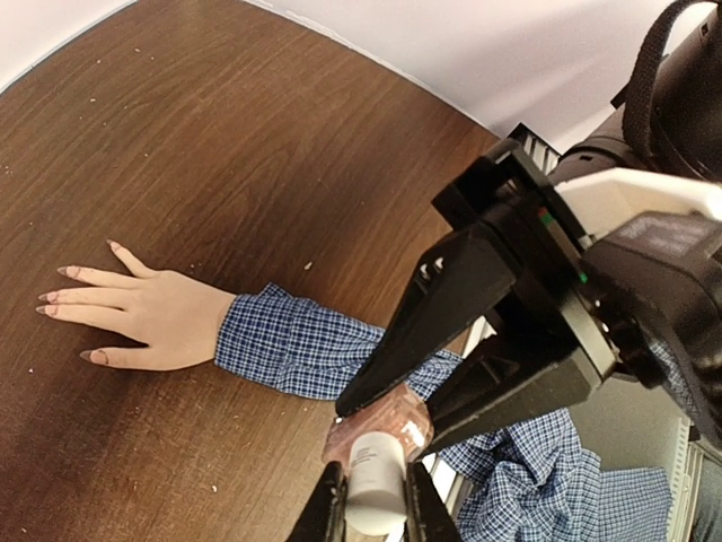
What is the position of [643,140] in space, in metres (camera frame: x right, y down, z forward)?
(0.111, -0.057, 0.120)

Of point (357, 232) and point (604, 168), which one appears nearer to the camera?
point (604, 168)

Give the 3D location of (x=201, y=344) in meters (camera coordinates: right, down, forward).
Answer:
(-0.136, 0.050, 0.282)

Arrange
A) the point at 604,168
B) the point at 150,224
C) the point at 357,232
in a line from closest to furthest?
the point at 604,168
the point at 150,224
the point at 357,232

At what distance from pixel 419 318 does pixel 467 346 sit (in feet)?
0.938

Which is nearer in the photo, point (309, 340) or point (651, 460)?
point (309, 340)

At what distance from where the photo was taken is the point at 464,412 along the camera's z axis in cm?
12.5

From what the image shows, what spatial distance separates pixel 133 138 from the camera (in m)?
0.355

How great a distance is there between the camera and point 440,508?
6.9cm

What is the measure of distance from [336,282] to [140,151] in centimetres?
26.7

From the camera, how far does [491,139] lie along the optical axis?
54.7 cm

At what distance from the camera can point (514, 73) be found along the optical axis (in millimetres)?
500

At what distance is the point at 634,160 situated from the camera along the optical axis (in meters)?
0.129

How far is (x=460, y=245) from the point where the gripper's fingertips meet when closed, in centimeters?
7.3

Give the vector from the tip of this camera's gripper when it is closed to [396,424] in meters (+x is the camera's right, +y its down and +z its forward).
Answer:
(0.007, -0.010, 0.018)

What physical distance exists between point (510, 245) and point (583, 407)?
1.362ft

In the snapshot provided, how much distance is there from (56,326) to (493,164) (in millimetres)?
367

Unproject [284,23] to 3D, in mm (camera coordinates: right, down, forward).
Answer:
(-141, -421, 511)

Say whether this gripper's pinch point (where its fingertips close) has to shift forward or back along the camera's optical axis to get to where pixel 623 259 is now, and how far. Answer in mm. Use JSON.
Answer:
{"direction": "back", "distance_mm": 34}

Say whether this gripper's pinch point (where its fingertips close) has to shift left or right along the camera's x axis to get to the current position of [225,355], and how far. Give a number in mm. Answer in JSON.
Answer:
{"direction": "left", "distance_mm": 114}

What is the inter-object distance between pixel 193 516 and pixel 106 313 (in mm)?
183

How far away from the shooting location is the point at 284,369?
0.293 m

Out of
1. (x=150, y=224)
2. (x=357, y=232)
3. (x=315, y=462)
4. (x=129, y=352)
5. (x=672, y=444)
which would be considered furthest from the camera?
(x=672, y=444)

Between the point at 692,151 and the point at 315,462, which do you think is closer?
the point at 692,151

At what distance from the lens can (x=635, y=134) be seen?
125 mm

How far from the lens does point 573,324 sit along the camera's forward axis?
11.4 cm

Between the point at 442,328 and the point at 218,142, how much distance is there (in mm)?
377
